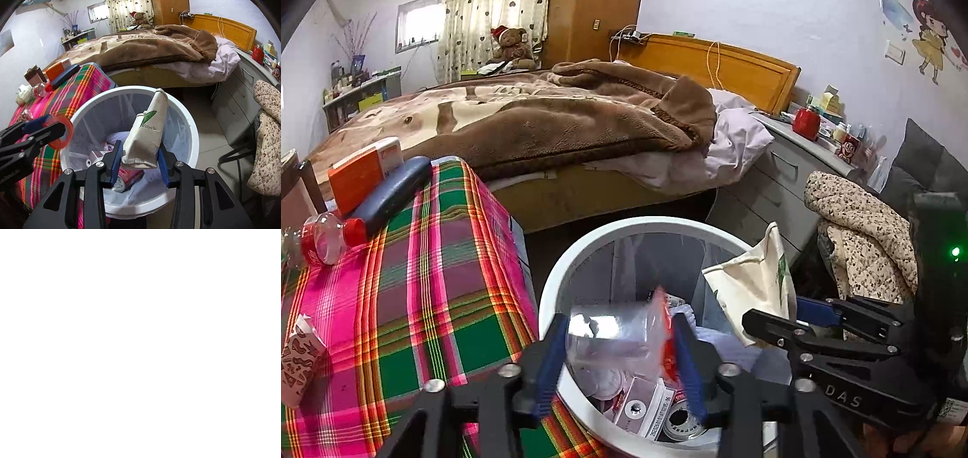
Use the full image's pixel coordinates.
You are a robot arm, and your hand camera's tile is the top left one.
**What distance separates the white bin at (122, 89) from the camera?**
About 23.7 centimetres

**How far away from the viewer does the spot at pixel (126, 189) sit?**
About 17.4 centimetres

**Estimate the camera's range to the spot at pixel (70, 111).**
About 22.5 centimetres

